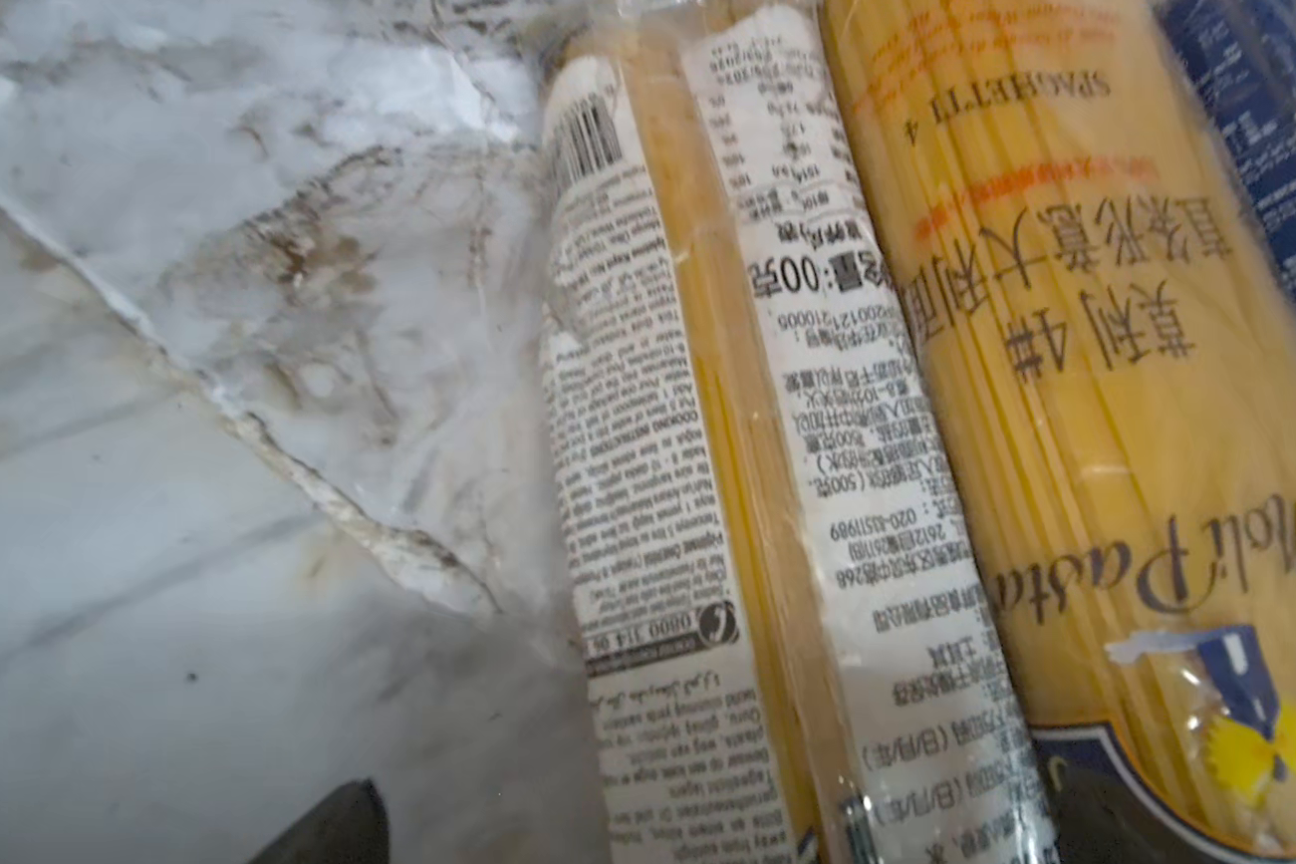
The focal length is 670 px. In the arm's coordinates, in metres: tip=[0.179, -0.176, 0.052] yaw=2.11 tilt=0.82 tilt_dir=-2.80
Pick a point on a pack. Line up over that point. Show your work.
Pack: at (717, 486)
Going straight down, the gripper lands at: (700, 807)
Error right in the picture ≈ 0.001 m
Error up in the picture ≈ 0.049 m
Picture right, in the arm's axes = (cos(yaw), sin(yaw)) = (cos(2.11), sin(2.11)) = (-0.513, 0.858)
Picture up, in the arm's axes = (-sin(yaw), cos(yaw)) = (-0.858, -0.513)
Move = error right * picture right + error up * picture up = 0.001 * (-0.513, 0.858) + 0.049 * (-0.858, -0.513) = (-0.043, -0.024) m
Target = tip + move = (0.179, -0.176) + (-0.043, -0.024) = (0.136, -0.200) m
Length of the move = sqrt((-0.043)^2 + (-0.024)^2) = 0.049 m
Lined up before moving (within 0.02 m)? 0.049 >= 0.02, so no
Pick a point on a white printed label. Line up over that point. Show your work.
White printed label: at (613, 433)
Going straight down, the gripper lands at: (700, 807)
Error right in the picture ≈ -0.017 m
Error up in the picture ≈ 0.061 m
Picture right, in the arm's axes = (cos(yaw), sin(yaw)) = (cos(2.11), sin(2.11)) = (-0.513, 0.858)
Picture up, in the arm's axes = (-sin(yaw), cos(yaw)) = (-0.858, -0.513)
Move = error right * picture right + error up * picture up = -0.017 * (-0.513, 0.858) + 0.061 * (-0.858, -0.513) = (-0.044, -0.046) m
Target = tip + move = (0.179, -0.176) + (-0.044, -0.046) = (0.135, -0.222) m
Length of the move = sqrt((-0.044)^2 + (-0.046)^2) = 0.064 m
Lined up before moving (within 0.02 m)? 0.064 >= 0.02, so no
